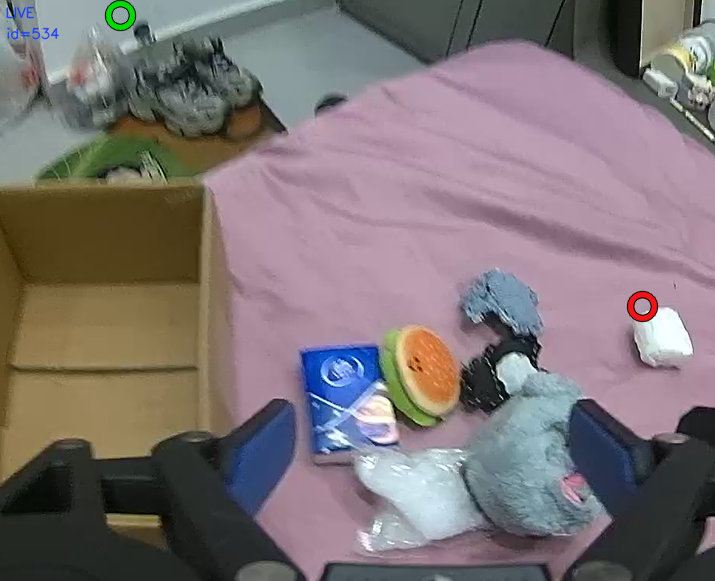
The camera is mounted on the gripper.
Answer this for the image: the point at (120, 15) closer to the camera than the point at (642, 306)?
No.
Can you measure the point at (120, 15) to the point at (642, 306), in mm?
1241 mm.
